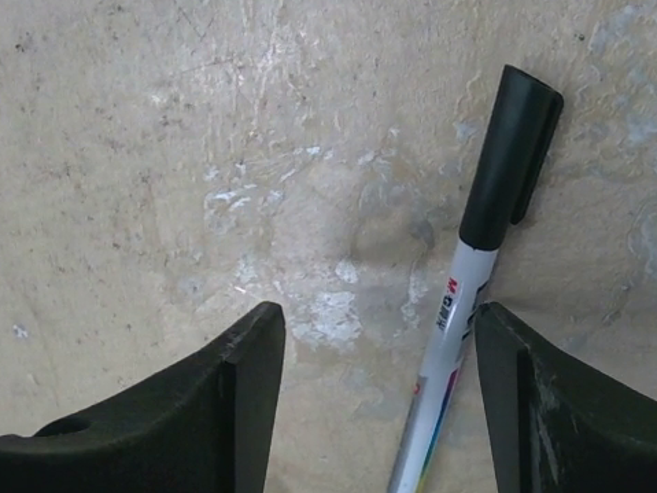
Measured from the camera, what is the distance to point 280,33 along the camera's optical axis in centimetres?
14.6

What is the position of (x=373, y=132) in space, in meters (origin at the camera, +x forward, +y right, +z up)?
(0.147, 0.011, 0.028)

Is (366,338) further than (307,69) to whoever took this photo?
Yes

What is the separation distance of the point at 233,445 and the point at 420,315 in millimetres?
76

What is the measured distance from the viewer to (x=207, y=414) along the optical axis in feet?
0.30

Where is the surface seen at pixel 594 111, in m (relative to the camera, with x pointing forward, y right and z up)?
(0.126, 0.059, 0.030)

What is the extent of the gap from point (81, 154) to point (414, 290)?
106 mm

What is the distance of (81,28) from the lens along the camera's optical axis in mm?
165

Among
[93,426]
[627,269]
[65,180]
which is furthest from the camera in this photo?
[65,180]

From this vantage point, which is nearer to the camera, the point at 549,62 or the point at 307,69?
the point at 549,62

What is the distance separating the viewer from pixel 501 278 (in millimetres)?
150

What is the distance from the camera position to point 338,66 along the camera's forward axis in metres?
0.14

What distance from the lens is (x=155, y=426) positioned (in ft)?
0.24

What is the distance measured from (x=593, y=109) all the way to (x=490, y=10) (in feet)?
0.10

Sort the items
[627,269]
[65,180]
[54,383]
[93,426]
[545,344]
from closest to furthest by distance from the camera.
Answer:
[93,426] < [545,344] < [627,269] < [65,180] < [54,383]

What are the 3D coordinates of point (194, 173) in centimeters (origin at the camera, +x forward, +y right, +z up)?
(17.1, -3.7, 2.0)

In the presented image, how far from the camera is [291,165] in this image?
0.522ft

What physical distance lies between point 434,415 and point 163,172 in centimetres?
10.4

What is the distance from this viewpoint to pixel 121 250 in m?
0.19

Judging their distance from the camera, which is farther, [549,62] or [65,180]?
[65,180]

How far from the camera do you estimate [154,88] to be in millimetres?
165

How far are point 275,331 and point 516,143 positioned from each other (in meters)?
0.07

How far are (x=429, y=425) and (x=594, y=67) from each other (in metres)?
0.10
